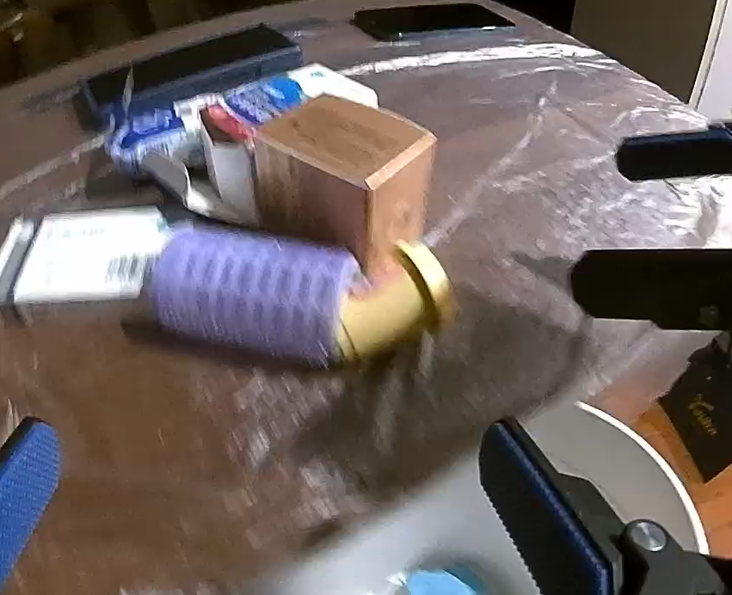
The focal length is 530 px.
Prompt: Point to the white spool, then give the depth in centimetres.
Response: White spool not found

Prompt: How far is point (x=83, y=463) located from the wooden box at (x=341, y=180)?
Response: 13.1 centimeters

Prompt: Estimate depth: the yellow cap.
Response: 17.7 centimeters

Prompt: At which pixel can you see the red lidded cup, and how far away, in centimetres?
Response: No red lidded cup in this image

